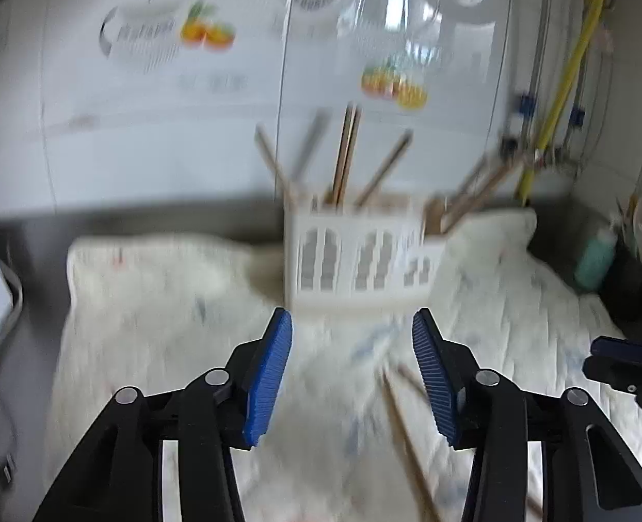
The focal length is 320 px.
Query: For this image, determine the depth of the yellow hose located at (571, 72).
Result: It's 12.8 in away.
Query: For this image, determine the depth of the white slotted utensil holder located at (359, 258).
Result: It's 13.5 in away.
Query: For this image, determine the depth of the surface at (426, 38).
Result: It's 12.9 in away.
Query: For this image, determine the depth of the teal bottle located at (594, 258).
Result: It's 17.3 in away.
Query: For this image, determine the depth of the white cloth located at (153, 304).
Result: It's 14.3 in away.
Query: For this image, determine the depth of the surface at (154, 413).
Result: It's 2.8 in away.
